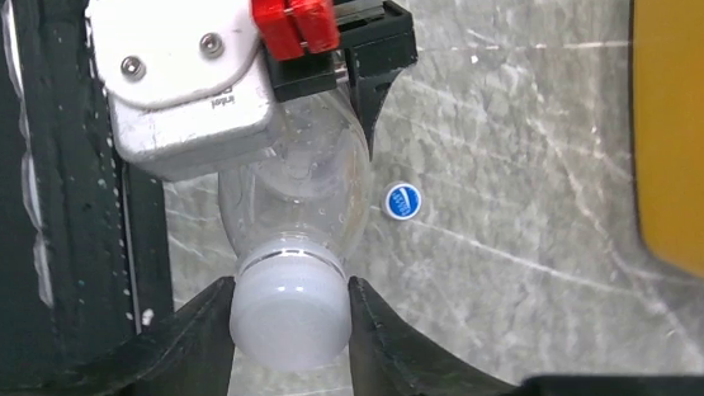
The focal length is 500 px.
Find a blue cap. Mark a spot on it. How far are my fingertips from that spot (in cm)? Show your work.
Where the fingertips would meet: at (289, 290), depth: about 14.9 cm
Blue cap: at (404, 198), depth: about 40.1 cm
Ahead = object depth - fingertip depth = 40.1 - 14.9 = 25.2 cm
Right of the fingertips: about 8.3 cm
Down from the fingertips: about -4.2 cm
Total distance = sqrt(ahead^2 + right^2 + down^2) = sqrt(25.2^2 + 8.3^2 + (-4.2)^2) = 26.9 cm
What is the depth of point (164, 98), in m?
0.120
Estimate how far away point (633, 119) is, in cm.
41.8
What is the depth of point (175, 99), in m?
0.120
